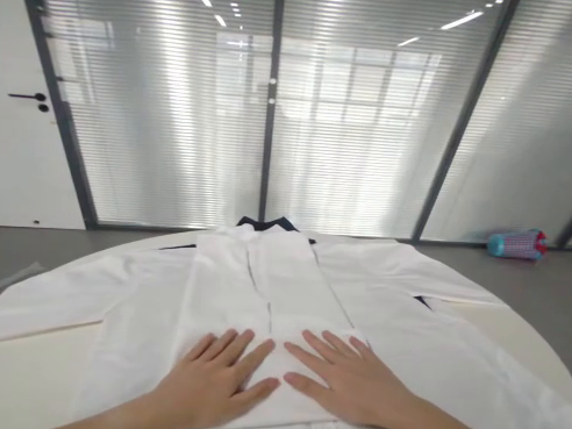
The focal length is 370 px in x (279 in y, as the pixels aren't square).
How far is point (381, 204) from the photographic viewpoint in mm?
6620

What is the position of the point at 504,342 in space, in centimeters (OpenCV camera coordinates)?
(31.0, 23.9, 49.2)

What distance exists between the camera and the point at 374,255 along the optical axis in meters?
0.729

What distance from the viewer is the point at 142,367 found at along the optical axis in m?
0.400

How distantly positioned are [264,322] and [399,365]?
185mm

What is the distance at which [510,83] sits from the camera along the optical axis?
3.341 m

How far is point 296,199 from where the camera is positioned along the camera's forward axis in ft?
17.869

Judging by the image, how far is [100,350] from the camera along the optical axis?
1.396 feet

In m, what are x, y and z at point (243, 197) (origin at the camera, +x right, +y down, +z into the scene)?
(-0.619, -0.310, 5.477)

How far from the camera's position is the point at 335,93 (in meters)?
7.417

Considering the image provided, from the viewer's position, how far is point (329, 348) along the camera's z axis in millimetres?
431

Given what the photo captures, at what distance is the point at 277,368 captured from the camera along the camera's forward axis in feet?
1.257

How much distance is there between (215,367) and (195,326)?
105mm

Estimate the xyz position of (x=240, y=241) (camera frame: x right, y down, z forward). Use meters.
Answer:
(-0.090, 0.071, 0.722)
